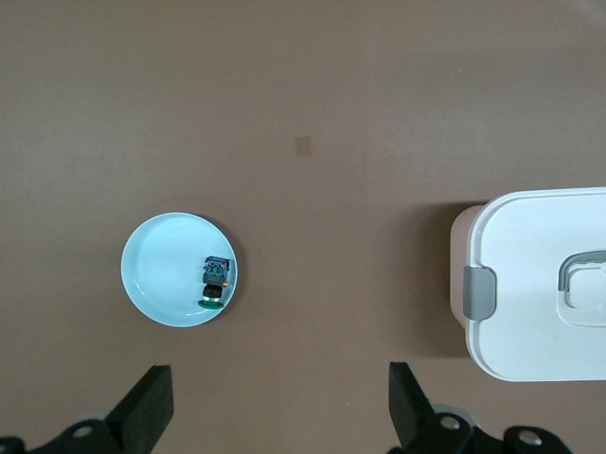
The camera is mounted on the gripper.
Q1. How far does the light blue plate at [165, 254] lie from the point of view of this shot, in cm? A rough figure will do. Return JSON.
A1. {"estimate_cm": 59}

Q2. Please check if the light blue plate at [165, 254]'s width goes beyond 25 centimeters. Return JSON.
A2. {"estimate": false}

